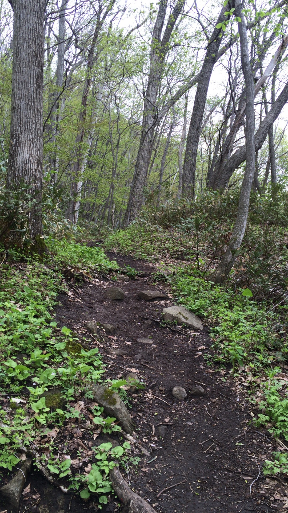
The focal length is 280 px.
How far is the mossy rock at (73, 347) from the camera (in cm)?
295.5
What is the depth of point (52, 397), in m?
2.264
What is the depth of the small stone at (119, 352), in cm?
357.2
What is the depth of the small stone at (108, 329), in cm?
408.2
